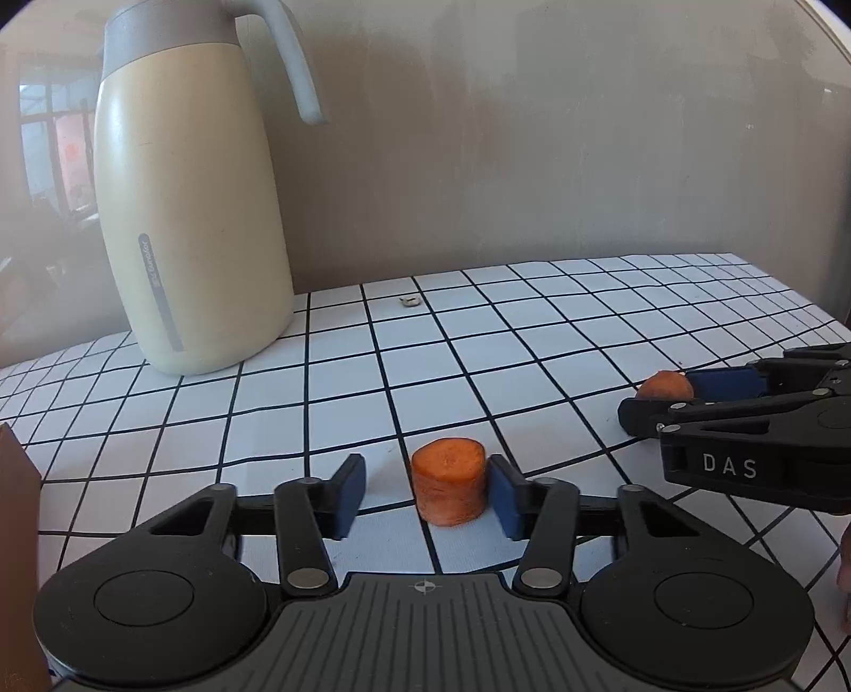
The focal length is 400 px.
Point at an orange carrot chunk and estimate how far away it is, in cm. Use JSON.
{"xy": [447, 469], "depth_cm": 14.7}
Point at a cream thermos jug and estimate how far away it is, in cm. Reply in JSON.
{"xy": [184, 181], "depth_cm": 18.0}
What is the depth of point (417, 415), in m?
0.21
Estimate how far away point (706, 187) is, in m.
0.40
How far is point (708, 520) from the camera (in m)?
0.14
